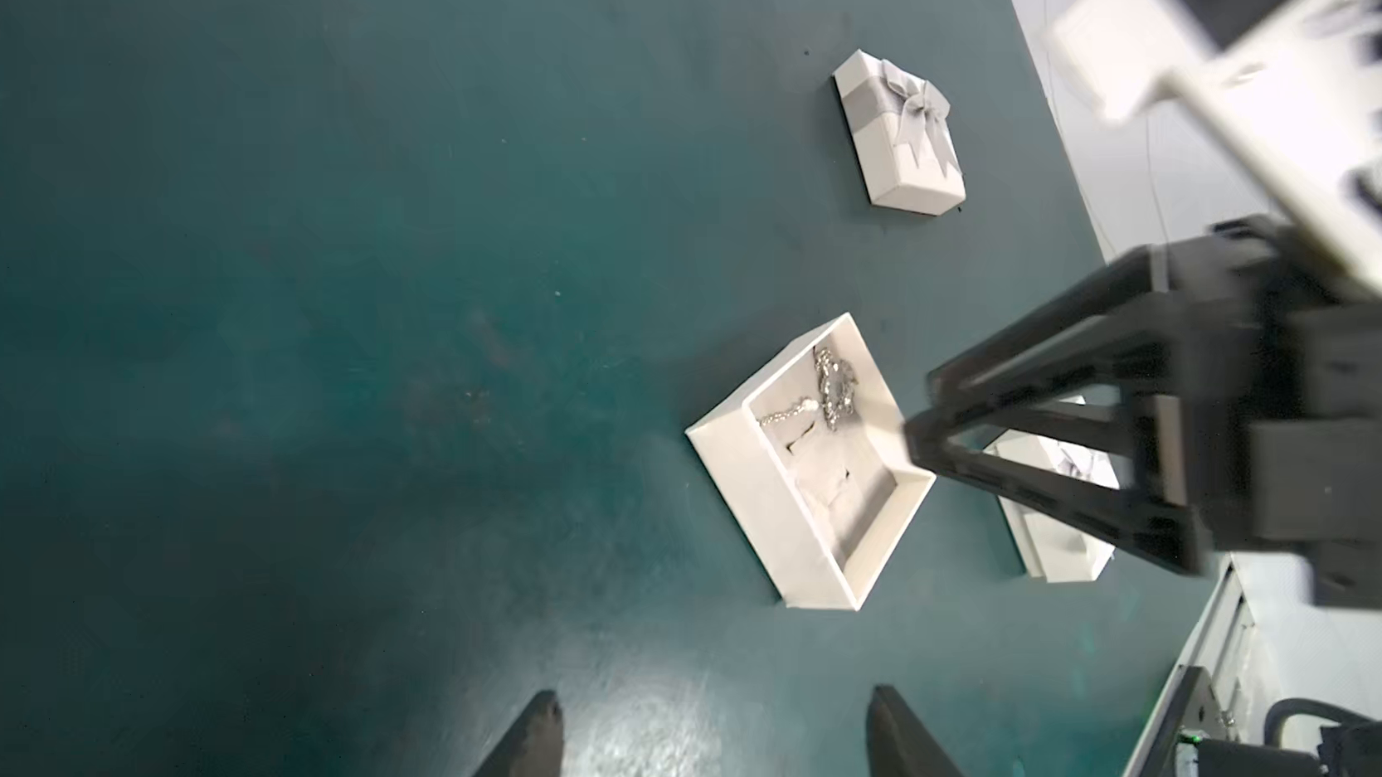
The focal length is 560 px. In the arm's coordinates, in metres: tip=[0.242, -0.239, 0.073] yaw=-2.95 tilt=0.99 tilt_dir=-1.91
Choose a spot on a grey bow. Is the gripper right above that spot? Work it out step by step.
Grey bow: at (916, 105)
Spot straight below the gripper: (554, 691)
Offset right in the image ≈ 0.174 m
Offset up in the image ≈ 0.271 m
Image right, in the arm's axes = (cos(yaw), sin(yaw)) = (cos(-2.95), sin(-2.95)) = (-0.982, -0.190)
Image up, in the arm's axes = (-sin(yaw), cos(yaw)) = (0.190, -0.982)
Move = offset right · image right + offset up · image up = 0.174 · (-0.982, -0.190) + 0.271 · (0.190, -0.982) = (-0.119, -0.299) m
New position = tip + move = (0.242, -0.239) + (-0.119, -0.299) = (0.123, -0.538) m
Distance to move = √((-0.119)² + (-0.299)²) = 0.322 m
Lined up (within 0.02 m)? 0.322 ≥ 0.02, so no
